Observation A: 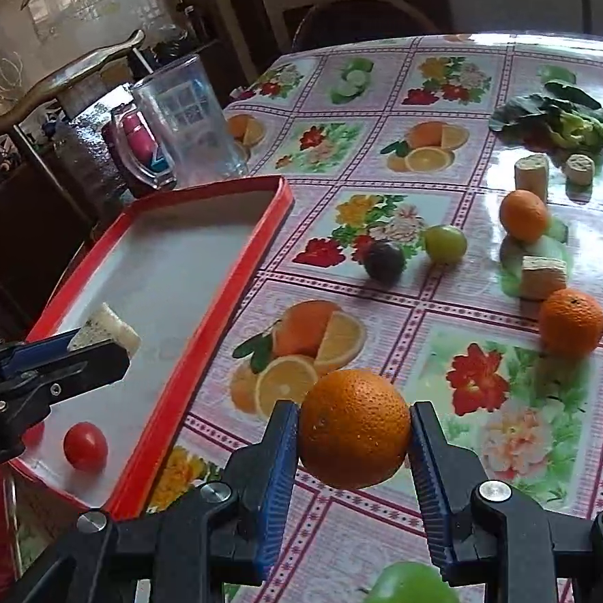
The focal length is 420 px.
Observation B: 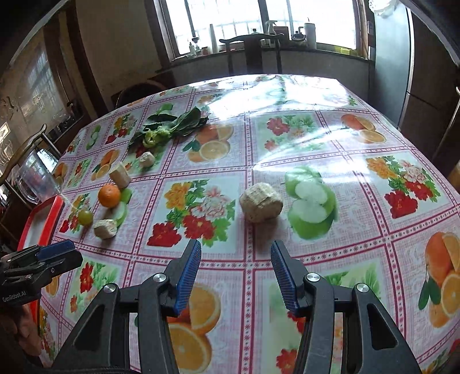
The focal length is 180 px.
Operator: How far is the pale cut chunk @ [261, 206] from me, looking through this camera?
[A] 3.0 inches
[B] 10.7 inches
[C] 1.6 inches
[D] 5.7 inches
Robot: [D] 5.7 inches
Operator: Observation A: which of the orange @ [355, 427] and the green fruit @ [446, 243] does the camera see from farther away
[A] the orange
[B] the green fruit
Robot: [B] the green fruit
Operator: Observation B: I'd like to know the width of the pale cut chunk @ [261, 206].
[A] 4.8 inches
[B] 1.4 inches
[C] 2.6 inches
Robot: [B] 1.4 inches
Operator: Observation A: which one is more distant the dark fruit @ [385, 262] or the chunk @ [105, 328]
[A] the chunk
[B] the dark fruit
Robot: [B] the dark fruit
